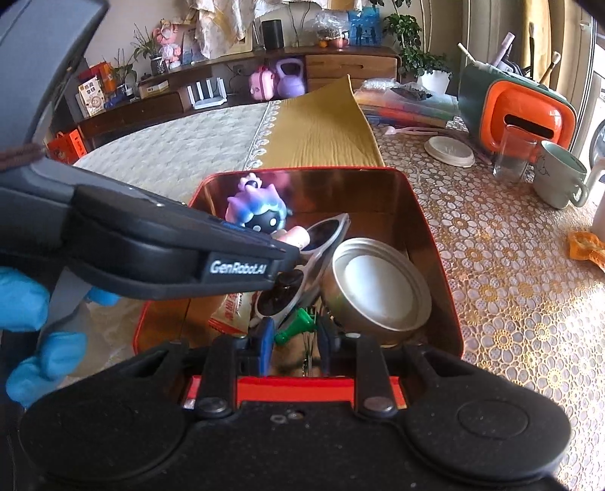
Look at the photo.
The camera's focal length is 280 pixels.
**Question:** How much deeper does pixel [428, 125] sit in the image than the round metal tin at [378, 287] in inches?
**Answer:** 9.3 inches

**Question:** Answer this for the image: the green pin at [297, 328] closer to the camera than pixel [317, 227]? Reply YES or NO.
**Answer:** YES

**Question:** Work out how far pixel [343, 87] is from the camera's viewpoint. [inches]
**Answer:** 18.2 inches

